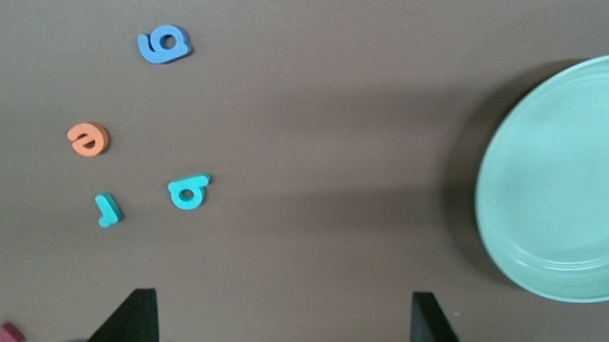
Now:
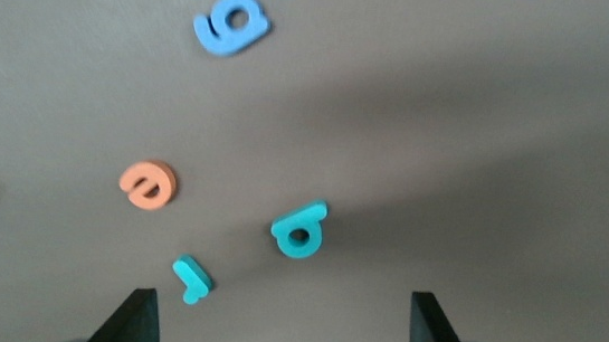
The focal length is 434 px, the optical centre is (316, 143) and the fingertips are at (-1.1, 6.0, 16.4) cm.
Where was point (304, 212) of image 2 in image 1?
[193, 179]
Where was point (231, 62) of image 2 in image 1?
[160, 68]
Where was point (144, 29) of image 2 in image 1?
[103, 33]
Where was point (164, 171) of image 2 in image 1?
[101, 132]
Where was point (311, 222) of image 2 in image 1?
[196, 186]
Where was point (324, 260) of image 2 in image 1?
[202, 214]
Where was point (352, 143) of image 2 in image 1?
[233, 139]
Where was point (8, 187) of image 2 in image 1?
out of view
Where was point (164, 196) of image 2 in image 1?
[98, 149]
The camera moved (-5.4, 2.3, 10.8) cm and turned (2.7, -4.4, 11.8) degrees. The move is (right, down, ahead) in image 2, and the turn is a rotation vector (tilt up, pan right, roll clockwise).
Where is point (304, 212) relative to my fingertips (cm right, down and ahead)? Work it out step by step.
In image 1: (193, 179)
Lens distortion: small
With the camera's turn undone = (193, 179) rotated by (-2.7, 4.4, -11.8) degrees = (239, 220)
Parallax in x = 239 - 304 = -65 px
Pixels from centre = 239 - 316 = -77 px
Depth = (focal length * move right - pixels from centre * move ahead) / parallax = (434 * (-5.4) - (-77) * 10.8) / (-65) = (-2343.6 - (-831.6)) / (-65) = -1512 / (-65) = 23.3 cm
Right of the camera = (x - centre x) * depth / focal length = (304 - 316) * 23.3 / 434 = -0.6 cm
Down from the camera = (y - centre y) * depth / focal length = (212 - 143) * 23.3 / 434 = 3.7 cm
Offset = (right, down, depth) - fingertips = (-0.6, 3.7, 23.3) - (-1.1, 6.0, 16.4) = (0.5, -2.3, 6.9) cm
If I closed now, would that point be between the fingertips? no
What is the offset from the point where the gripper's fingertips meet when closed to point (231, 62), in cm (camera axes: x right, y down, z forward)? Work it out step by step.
In image 1: (160, 68)
Lens distortion: small
With the camera's turn undone = (160, 68) rotated by (-2.7, 4.4, -11.8) degrees = (188, 119)
Parallax in y = 119 - 62 = 57 px
Pixels from centre = 119 - 143 = -24 px
Depth = (focal length * move down - pixels from centre * move ahead) / parallax = (434 * 2.3 - (-24) * 10.8) / 57 = (998.2 - (-259.2)) / 57 = 1257.4 / 57 = 22.1 cm
Right of the camera = (x - centre x) * depth / focal length = (231 - 316) * 22.1 / 434 = -4.3 cm
Down from the camera = (y - centre y) * depth / focal length = (62 - 143) * 22.1 / 434 = -4.1 cm
Offset = (right, down, depth) - fingertips = (-4.3, -4.1, 22.1) - (-1.1, 6.0, 16.4) = (-3.2, -10.1, 5.7) cm
If I closed now, would that point be between the fingertips? no
